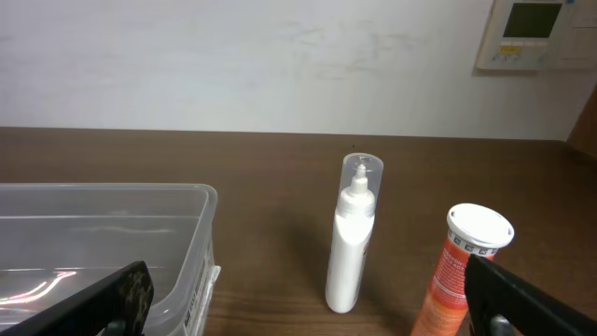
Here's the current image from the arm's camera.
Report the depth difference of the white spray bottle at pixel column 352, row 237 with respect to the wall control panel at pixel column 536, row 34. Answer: approx. -291 mm
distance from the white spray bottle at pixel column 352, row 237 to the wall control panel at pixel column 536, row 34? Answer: approx. 551 mm
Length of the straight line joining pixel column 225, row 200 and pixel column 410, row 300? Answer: approx. 259 mm
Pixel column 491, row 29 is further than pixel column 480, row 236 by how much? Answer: approx. 354 mm
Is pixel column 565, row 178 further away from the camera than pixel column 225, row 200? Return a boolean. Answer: true
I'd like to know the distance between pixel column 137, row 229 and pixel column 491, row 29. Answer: approx. 613 mm
